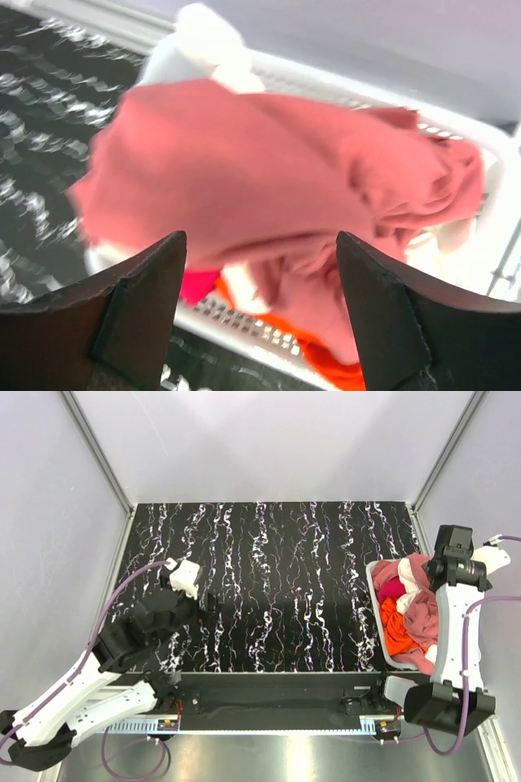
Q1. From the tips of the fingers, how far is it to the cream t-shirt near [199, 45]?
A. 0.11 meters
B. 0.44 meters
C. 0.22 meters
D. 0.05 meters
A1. C. 0.22 meters

